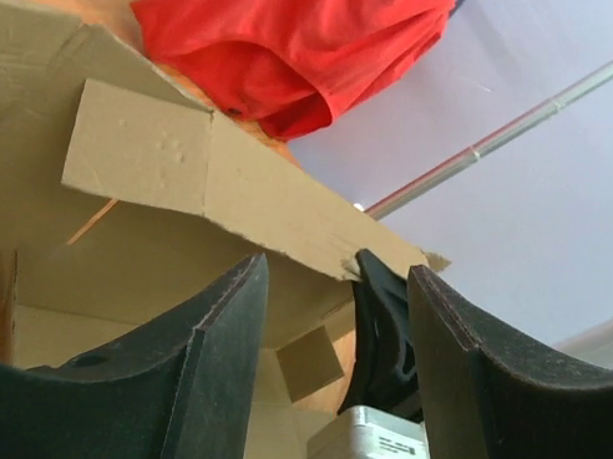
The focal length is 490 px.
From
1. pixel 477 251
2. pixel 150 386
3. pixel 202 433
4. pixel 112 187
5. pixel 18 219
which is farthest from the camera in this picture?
pixel 477 251

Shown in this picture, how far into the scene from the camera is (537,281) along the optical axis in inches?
33.46

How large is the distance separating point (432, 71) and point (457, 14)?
0.097 metres

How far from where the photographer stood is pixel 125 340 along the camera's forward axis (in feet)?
0.287

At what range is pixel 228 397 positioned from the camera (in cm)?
10.5

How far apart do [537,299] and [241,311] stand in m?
0.867

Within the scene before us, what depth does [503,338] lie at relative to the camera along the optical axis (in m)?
0.085

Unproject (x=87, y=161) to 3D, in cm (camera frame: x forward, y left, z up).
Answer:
(20.8, 9.2, 2.9)

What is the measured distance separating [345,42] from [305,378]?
1.415 feet

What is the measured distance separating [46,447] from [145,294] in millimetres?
313

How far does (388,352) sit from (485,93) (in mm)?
640

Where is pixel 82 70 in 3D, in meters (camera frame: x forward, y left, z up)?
(0.213, 0.097, 0.069)

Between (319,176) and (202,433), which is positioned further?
(319,176)

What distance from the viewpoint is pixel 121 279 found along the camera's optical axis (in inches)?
12.89

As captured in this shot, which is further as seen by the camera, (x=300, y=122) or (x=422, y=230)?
(x=422, y=230)

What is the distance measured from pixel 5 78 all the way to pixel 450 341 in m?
0.209

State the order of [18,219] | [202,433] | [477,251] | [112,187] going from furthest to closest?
[477,251], [18,219], [112,187], [202,433]

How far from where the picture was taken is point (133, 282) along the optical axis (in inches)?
13.14

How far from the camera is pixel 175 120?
23.9cm

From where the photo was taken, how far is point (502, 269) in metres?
0.861

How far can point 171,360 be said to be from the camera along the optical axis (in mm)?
75

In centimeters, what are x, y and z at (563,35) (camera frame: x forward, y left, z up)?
(72.5, -40.6, 30.7)

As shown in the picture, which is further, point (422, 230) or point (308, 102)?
point (422, 230)
